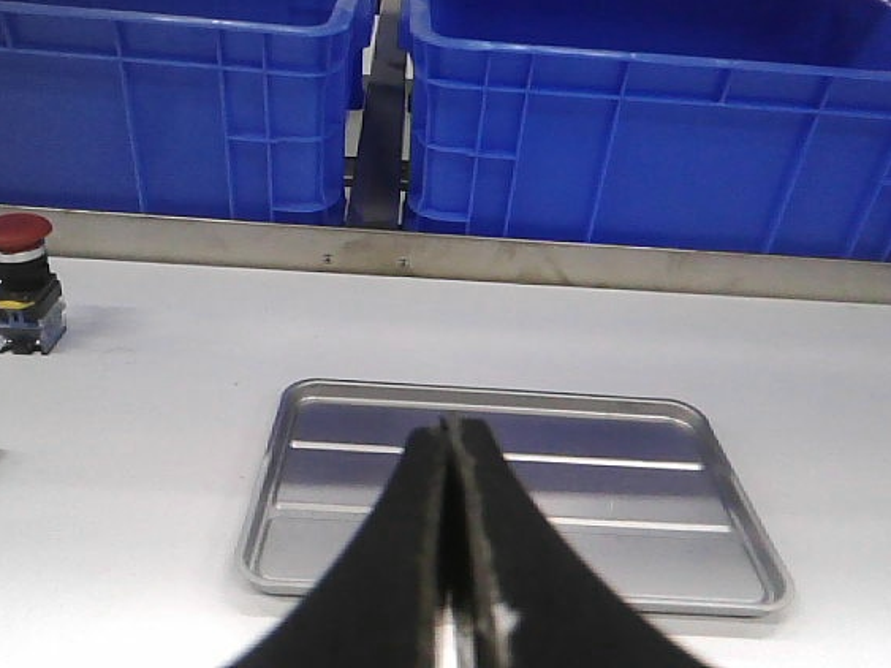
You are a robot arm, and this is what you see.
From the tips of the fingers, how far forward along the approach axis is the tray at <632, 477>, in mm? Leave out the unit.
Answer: 245
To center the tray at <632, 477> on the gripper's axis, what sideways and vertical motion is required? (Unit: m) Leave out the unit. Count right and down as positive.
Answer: 0.097, 0.172
